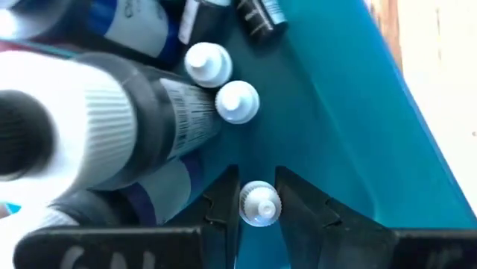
left-right and up-down from the gripper's centerline to the white-capped bottle located at (237, 99) (mm; count left and up as positive): 11, 37
